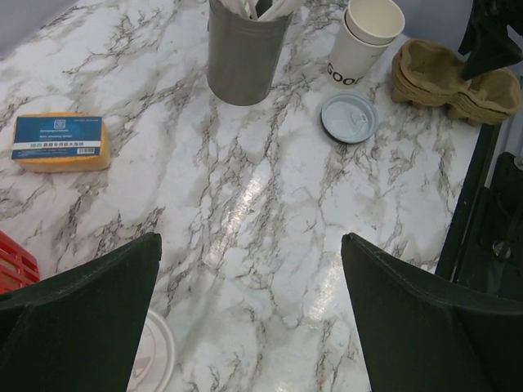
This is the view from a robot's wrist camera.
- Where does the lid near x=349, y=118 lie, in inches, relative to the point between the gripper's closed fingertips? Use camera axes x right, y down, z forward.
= (5.8, -6.1, 14.9)
